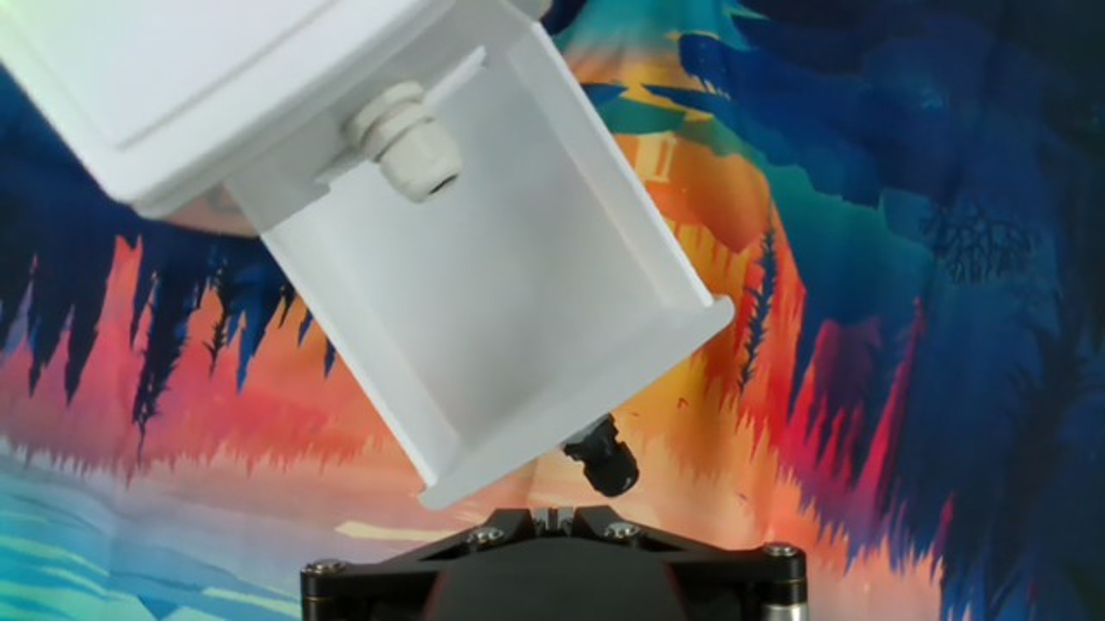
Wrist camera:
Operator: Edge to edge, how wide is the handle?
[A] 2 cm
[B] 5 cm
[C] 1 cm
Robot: A
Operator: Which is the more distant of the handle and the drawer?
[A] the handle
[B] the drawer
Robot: B
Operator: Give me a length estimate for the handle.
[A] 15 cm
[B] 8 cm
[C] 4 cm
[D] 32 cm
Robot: C
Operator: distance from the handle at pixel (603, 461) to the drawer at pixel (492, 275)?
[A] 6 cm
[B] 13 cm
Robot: B
